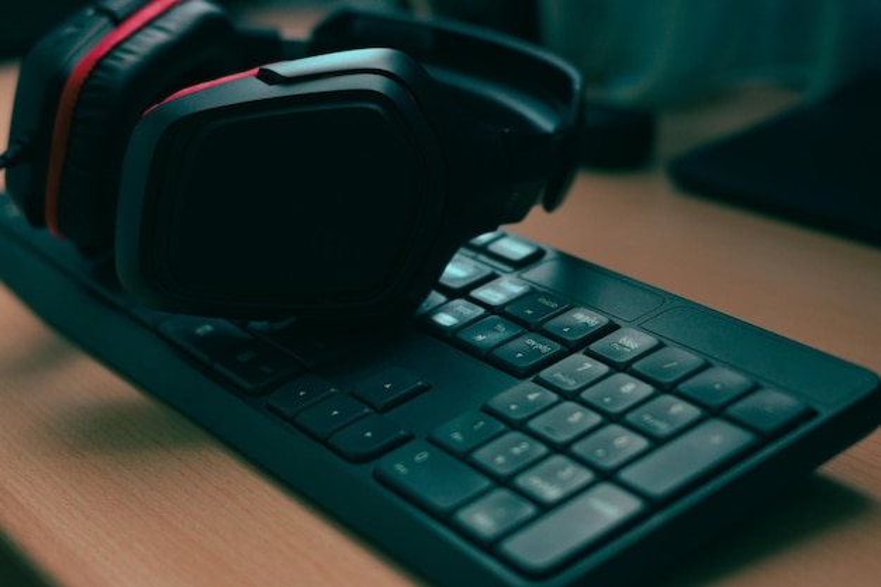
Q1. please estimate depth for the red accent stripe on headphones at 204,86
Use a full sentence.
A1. Seen from the camera, the red accent stripe on headphones at 204,86 lies at a depth of 0.536 m.

